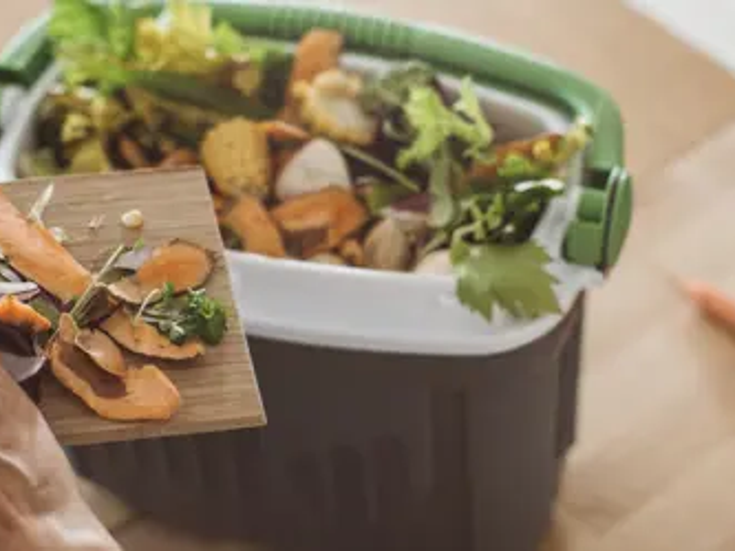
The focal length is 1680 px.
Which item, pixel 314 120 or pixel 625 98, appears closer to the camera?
pixel 314 120

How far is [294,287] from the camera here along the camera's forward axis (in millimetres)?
1133

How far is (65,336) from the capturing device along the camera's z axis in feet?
2.92

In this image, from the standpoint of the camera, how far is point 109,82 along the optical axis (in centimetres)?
125

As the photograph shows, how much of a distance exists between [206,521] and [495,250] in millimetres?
433

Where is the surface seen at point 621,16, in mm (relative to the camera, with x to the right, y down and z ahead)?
(276, -282, 1835)

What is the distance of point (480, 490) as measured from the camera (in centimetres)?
128

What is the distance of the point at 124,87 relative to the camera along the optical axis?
1257mm

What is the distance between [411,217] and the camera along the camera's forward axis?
120cm

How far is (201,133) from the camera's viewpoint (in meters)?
1.26

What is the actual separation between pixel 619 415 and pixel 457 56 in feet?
1.43

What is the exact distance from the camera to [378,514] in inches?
52.2

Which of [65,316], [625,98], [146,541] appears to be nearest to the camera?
[65,316]

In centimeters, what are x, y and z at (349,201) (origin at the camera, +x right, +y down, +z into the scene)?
(-1, -5, 120)

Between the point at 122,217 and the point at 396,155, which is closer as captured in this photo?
the point at 122,217

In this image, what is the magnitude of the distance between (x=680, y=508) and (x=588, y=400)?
135 mm

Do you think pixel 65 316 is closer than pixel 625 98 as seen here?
Yes

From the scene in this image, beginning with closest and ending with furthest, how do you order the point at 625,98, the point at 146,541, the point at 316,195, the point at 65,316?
the point at 65,316 < the point at 316,195 < the point at 146,541 < the point at 625,98

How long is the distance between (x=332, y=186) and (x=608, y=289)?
1.62 feet

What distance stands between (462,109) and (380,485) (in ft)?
0.98

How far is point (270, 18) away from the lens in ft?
4.21

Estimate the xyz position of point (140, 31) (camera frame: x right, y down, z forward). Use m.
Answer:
(-0.17, -0.18, 1.24)

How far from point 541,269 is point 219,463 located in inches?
13.0
